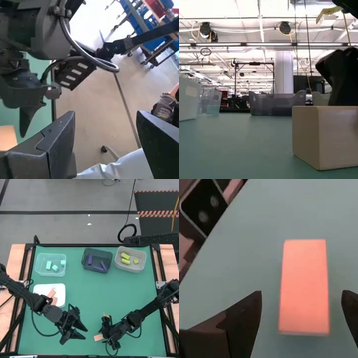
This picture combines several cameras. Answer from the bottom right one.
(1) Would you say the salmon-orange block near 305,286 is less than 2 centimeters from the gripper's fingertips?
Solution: yes
